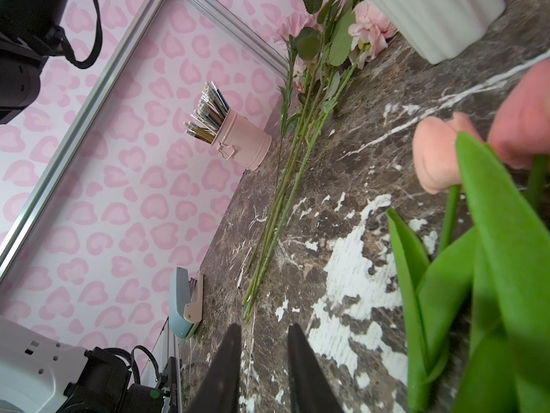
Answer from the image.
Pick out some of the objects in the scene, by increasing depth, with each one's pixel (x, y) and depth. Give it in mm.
pink tulip: [436, 166], 129 mm
pink carnation: [292, 25], 373 mm
light blue stapler: [186, 299], 458 mm
pink bucket: [238, 139], 518 mm

